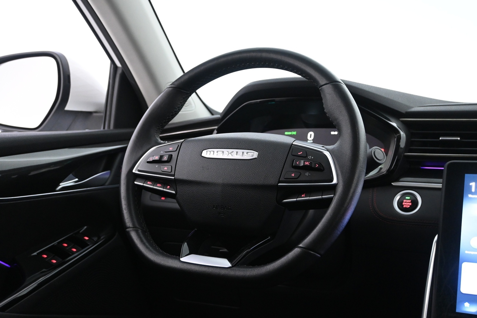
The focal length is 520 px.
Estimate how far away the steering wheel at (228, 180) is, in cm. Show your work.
Opposite edges: (121, 170), (366, 168)
Actual size ~ 35.5 cm
Size in pixels = sqrt((366 - 121)**2 + (170 - 168)**2) = 245 px
Distance from the camera = focal length * actual size / size in pixels = 520 * 35.5 / 245 = 75.3 cm
